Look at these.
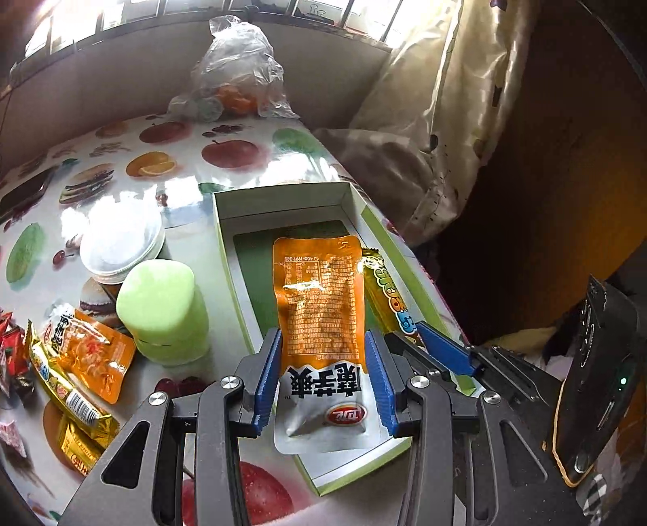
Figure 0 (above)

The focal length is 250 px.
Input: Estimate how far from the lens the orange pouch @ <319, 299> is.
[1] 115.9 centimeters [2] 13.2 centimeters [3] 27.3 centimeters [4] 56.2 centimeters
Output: [2] 13.2 centimeters
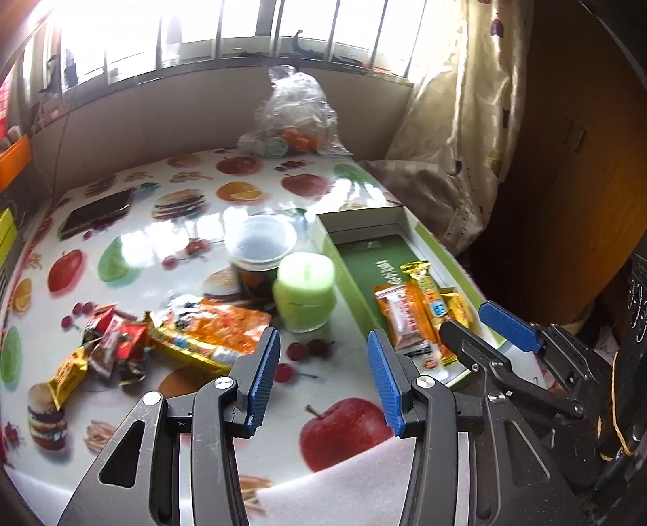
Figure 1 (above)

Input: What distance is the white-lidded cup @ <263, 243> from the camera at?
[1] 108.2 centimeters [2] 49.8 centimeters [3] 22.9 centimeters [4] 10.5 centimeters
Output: [3] 22.9 centimeters
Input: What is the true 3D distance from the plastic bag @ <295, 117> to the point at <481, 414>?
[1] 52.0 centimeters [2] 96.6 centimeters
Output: [1] 52.0 centimeters
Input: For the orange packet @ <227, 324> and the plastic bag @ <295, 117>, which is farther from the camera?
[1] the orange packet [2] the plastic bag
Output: [2] the plastic bag
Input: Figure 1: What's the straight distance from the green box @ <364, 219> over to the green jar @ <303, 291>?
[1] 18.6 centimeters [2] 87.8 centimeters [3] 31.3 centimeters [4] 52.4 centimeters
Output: [1] 18.6 centimeters
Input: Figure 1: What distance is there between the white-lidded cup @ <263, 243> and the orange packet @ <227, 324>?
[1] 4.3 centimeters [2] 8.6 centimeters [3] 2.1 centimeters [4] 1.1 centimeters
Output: [2] 8.6 centimeters
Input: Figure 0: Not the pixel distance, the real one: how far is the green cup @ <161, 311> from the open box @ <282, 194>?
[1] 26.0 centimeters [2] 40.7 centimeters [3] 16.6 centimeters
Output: [3] 16.6 centimeters
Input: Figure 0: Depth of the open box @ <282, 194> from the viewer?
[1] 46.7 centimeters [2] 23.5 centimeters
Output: [2] 23.5 centimeters
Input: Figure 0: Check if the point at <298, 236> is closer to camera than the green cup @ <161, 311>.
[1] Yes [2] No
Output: [2] No
